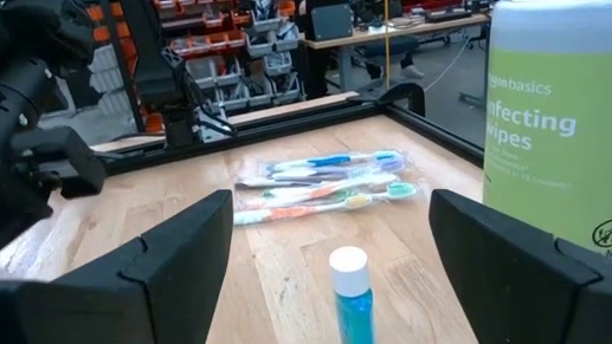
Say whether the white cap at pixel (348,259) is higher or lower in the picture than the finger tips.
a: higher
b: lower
b
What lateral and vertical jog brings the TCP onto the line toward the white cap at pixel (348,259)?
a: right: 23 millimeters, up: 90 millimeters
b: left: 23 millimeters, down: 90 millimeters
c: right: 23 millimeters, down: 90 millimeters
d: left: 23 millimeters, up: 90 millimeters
c
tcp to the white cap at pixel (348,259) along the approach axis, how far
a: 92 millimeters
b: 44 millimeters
a
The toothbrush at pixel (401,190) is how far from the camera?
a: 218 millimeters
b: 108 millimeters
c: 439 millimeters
c
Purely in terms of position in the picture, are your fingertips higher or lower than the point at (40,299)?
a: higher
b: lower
a
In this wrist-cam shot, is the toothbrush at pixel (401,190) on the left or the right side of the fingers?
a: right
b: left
a
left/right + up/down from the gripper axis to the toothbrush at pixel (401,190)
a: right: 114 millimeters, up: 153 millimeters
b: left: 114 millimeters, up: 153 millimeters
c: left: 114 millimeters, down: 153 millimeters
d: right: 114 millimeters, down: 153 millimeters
d
